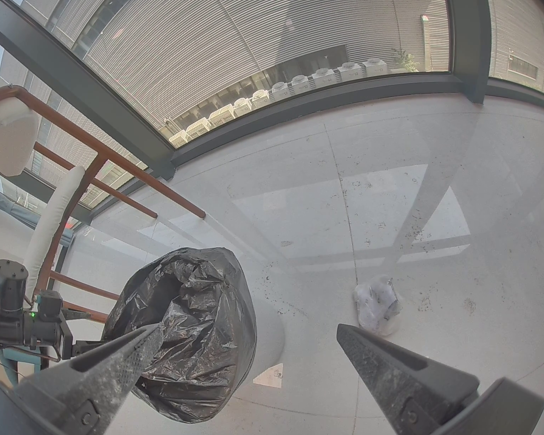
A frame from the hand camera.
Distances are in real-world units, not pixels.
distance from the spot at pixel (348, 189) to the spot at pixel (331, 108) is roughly 40.0 centimetres
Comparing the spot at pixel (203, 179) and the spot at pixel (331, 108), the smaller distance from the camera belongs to the spot at pixel (331, 108).
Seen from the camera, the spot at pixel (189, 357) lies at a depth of 15.6 centimetres.
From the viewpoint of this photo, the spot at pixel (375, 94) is 59.3 centimetres away.
